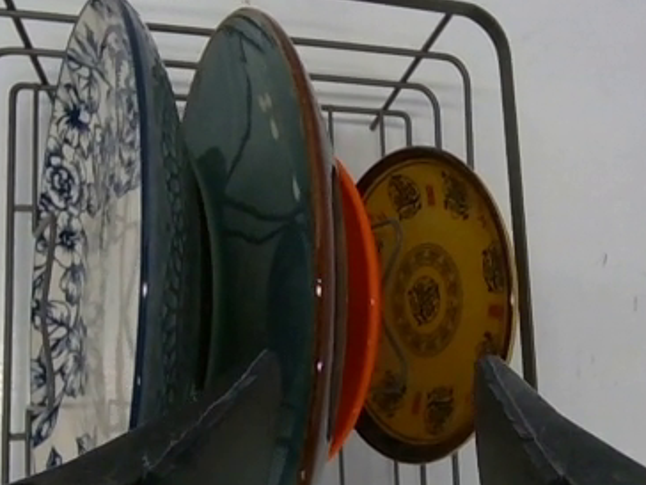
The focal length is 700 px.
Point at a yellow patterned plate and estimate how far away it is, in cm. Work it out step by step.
Pixel: (433, 215)
Edge pixels: (435, 459), (438, 152)
Span in pixels = √((438 - 435)² + (459 - 152)²) = 307 px
True span ≈ 13.9 cm
Depth = focal length · true span / span in pixels = 700 · 13.9 / 307 = 31.7 cm
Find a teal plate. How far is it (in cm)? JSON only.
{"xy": [261, 153], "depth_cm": 19.5}
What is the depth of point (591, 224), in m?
0.466
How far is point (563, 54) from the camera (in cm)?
47.5
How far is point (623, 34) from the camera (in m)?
0.494
